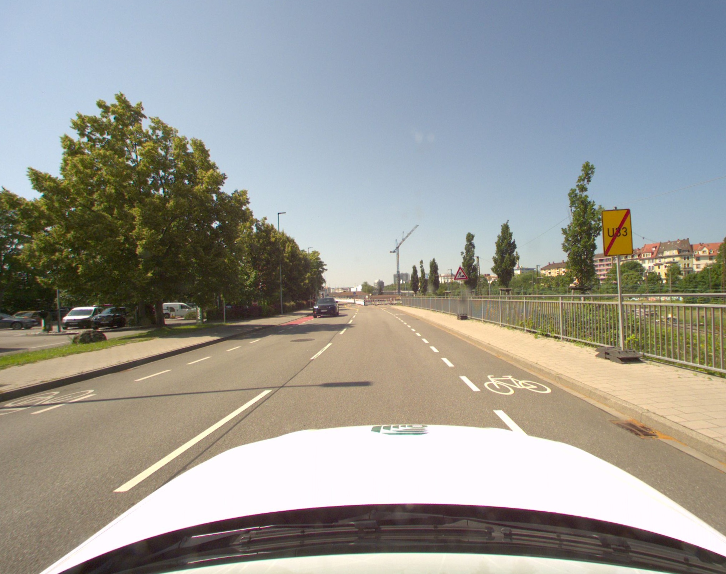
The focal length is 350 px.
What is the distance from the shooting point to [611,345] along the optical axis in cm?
717

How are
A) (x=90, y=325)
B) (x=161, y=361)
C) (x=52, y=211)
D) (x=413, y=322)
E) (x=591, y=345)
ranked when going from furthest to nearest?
(x=90, y=325), (x=413, y=322), (x=52, y=211), (x=161, y=361), (x=591, y=345)

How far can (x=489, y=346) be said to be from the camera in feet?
31.0

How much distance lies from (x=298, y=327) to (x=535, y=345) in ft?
44.6

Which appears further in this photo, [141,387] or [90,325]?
[90,325]

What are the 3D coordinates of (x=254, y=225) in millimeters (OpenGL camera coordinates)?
(-10349, 5911, -35084)

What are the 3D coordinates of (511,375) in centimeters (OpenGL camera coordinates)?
(281, -164, -622)

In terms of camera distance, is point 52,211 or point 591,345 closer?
point 591,345

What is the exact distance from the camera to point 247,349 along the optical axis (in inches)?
452

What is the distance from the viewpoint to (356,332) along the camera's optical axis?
49.0ft

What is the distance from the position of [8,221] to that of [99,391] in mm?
49178

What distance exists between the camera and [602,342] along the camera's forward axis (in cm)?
778

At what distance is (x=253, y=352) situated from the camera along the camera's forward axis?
1054 cm

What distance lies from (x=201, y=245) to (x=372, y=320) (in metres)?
10.8

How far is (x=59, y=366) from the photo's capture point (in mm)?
9126

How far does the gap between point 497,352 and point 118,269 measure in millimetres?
16316

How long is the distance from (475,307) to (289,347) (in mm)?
10869

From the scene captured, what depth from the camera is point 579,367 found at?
5.99 metres

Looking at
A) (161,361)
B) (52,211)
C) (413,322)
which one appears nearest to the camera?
(161,361)

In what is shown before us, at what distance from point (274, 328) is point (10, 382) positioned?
12.7 m

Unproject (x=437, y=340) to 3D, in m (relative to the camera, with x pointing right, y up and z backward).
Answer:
(2.61, -1.80, -11.47)

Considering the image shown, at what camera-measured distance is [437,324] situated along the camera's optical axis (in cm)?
1764

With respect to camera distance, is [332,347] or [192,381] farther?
[332,347]
